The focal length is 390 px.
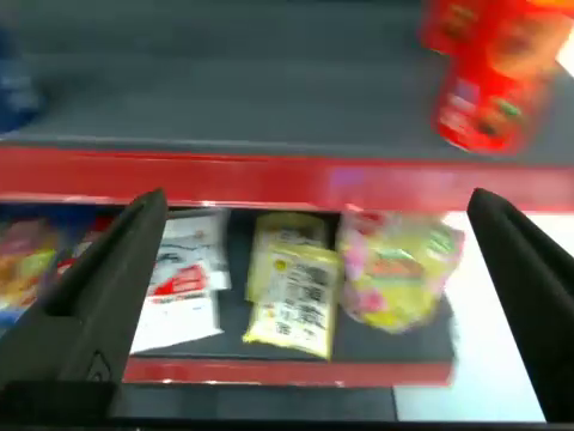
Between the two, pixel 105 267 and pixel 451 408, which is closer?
pixel 105 267

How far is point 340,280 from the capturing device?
679 millimetres

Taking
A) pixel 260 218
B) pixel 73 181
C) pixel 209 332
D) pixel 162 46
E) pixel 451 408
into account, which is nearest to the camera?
pixel 73 181

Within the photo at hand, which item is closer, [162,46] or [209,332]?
[162,46]

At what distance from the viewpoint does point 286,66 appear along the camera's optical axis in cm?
37.6

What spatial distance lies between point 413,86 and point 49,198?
310mm

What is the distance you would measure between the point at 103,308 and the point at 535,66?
0.27m

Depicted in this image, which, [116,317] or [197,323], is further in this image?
[197,323]

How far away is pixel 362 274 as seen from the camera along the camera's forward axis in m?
0.59

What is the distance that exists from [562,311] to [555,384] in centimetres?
1.6

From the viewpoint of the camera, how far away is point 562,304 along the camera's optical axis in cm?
8.1

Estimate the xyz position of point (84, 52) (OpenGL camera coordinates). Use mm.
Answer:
(-197, 159, -386)

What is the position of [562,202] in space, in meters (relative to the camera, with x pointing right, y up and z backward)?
(0.209, 0.009, -0.301)

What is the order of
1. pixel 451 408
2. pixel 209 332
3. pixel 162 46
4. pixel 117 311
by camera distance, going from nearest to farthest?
pixel 117 311, pixel 162 46, pixel 209 332, pixel 451 408

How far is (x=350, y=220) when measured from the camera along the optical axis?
1.847ft

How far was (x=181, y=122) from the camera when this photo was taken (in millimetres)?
304

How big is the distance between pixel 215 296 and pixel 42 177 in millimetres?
422

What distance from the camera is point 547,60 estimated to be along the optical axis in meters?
0.23

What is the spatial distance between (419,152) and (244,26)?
0.26 meters

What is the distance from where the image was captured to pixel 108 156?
0.906ft

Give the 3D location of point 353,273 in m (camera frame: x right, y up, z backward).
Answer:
(0.100, -0.086, -0.590)

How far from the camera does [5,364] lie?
0.07 metres

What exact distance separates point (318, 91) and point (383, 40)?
13.6 centimetres
